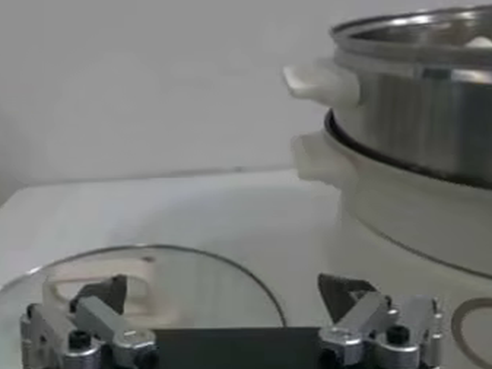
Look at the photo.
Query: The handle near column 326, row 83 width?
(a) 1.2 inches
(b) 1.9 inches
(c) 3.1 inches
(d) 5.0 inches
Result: b
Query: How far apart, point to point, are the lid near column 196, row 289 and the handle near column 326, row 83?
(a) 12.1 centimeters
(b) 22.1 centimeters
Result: b
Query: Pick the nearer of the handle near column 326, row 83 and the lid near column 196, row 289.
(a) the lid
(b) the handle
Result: b
